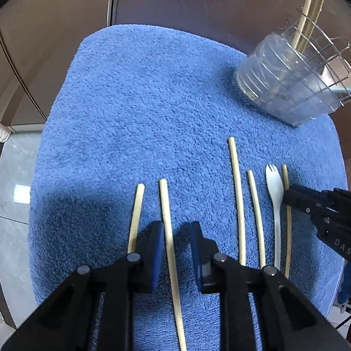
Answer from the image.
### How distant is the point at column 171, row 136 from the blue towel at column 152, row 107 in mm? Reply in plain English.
Measured in 3D, the distance from the blue towel at column 152, row 107 to the point at column 171, row 136 is 32 mm.

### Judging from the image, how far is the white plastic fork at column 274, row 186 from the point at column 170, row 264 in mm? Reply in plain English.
The white plastic fork at column 274, row 186 and the point at column 170, row 264 sit about 133 mm from each other.

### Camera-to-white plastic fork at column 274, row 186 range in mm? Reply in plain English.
The distance between the lens and the white plastic fork at column 274, row 186 is 156 mm.

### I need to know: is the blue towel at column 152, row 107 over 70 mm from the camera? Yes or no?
yes

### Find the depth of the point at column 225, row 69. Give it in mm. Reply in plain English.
In camera coordinates, the point at column 225, row 69 has a depth of 181 mm.

